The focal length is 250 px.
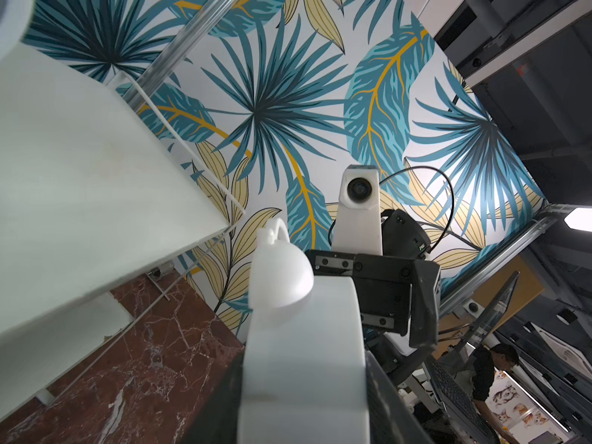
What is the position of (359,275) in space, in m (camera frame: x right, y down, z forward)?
(0.057, 0.045, 0.222)

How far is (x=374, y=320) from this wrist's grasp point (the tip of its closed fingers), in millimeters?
151

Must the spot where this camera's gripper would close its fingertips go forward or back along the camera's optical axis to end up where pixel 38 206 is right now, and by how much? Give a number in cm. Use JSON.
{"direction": "forward", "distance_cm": 2.3}

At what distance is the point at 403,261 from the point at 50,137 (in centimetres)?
26.1

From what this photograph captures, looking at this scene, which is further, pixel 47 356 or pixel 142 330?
pixel 142 330

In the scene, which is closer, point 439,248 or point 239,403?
point 239,403

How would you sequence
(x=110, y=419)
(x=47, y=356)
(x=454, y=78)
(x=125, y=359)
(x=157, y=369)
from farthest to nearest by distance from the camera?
1. (x=454, y=78)
2. (x=157, y=369)
3. (x=125, y=359)
4. (x=110, y=419)
5. (x=47, y=356)

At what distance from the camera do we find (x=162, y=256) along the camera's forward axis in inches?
6.59

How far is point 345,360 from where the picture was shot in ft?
0.262

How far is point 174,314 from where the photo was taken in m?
0.615

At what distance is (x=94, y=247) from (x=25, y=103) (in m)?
0.109

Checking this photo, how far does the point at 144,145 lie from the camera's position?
0.258 m

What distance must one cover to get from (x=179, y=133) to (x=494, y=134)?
2.938 feet

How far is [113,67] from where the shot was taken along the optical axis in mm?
620

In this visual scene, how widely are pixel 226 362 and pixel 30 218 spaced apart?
639 millimetres

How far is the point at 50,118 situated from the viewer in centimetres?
16.7

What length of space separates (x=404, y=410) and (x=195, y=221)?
0.218 metres

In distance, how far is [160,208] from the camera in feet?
0.670

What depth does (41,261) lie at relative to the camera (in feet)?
0.340

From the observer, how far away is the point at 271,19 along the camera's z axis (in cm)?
68.2

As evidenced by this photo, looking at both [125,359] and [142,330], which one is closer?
[125,359]

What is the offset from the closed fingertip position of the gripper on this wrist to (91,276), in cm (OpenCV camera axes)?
(-9.6, -2.7, 2.1)

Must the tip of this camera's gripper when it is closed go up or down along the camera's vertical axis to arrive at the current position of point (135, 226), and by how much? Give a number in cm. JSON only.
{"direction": "up", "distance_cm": 4.7}

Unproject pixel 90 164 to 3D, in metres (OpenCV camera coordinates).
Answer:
(-0.137, -0.036, 0.169)

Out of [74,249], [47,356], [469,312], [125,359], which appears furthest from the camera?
[469,312]

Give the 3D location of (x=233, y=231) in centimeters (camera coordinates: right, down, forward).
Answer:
(-18.8, 2.6, 76.1)

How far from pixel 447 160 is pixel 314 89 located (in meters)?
0.421
